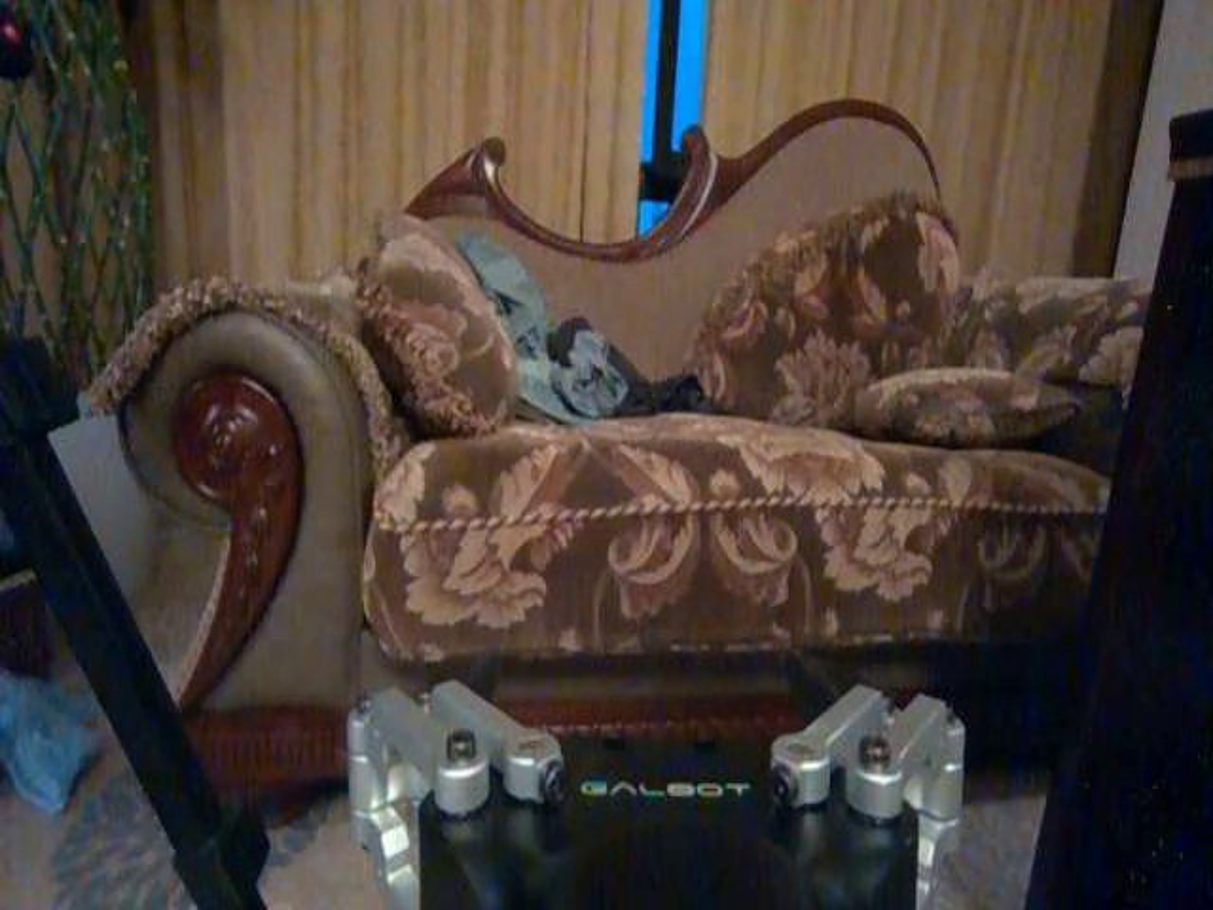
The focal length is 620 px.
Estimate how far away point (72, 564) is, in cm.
32.7
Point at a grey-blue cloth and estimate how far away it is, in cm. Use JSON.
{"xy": [575, 393], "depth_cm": 135.1}
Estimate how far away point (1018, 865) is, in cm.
99.3
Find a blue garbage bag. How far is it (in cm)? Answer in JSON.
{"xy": [48, 740], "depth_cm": 95.3}
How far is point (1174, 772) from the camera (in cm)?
62.0
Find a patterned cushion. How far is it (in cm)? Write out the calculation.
Location: (844, 304)
Opposite edges: (712, 397), (954, 240)
Apparent size = √((954 - 712)² + (397 - 240)²) = 288 px
True size ≈ 74.7 cm
Depth = focal length · true size / apparent size = 620 · 74.7 / 288 = 160.8 cm
